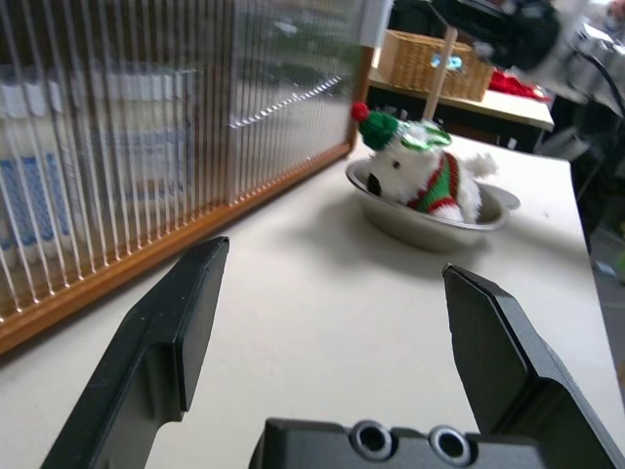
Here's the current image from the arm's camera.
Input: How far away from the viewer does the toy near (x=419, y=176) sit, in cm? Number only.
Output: 32.5
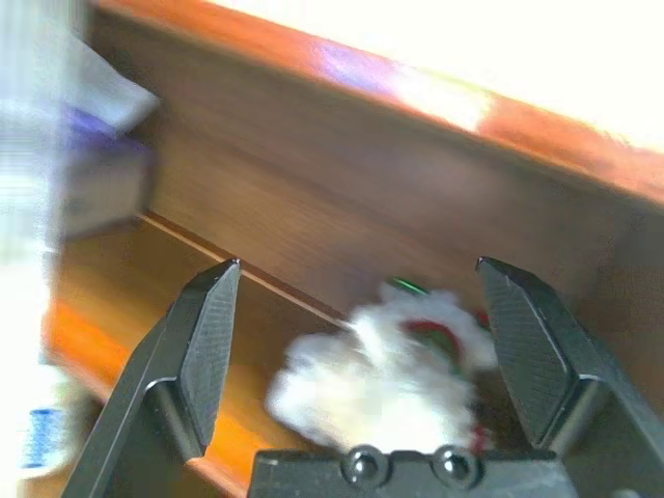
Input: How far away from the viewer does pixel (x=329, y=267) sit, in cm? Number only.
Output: 34.2
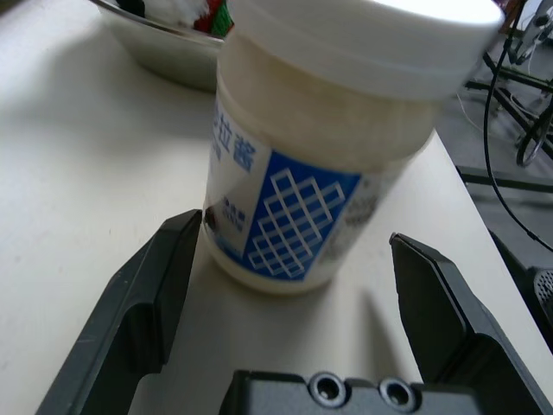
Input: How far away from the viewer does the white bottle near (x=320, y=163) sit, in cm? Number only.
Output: 7.6
